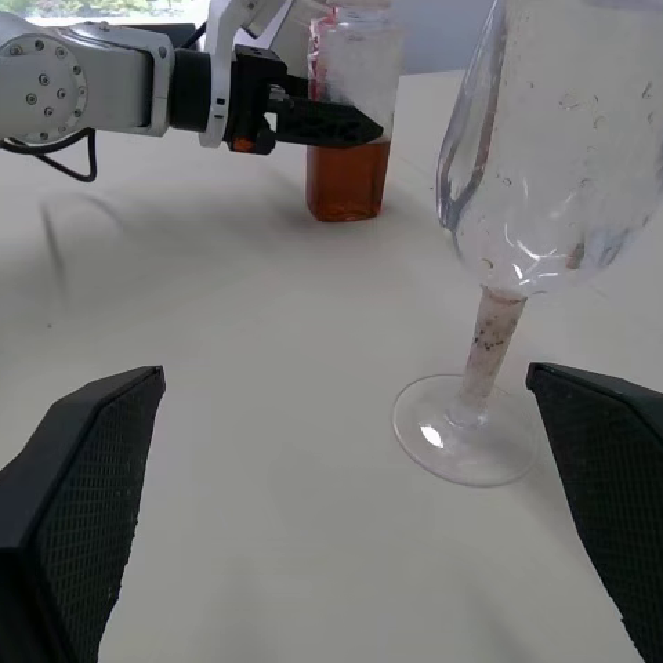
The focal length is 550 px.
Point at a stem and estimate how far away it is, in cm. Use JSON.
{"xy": [500, 310], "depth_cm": 19.2}
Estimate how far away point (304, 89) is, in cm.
36.2
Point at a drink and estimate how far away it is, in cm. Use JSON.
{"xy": [344, 178], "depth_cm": 38.9}
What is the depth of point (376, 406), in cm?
26.0
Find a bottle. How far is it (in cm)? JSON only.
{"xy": [357, 40], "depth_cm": 32.9}
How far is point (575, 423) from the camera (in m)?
0.09
